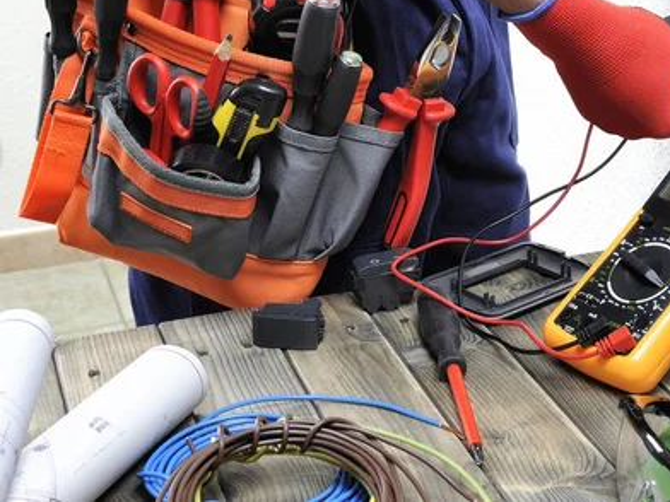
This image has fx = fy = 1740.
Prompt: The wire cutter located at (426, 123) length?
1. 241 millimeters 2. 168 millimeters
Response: 2

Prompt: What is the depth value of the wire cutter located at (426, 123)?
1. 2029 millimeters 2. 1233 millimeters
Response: 2

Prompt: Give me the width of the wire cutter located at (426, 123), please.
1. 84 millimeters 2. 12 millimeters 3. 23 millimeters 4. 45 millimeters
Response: 4

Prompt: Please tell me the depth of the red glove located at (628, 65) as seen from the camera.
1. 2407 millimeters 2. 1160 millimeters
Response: 2

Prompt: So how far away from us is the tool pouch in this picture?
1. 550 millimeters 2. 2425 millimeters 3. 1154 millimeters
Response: 3

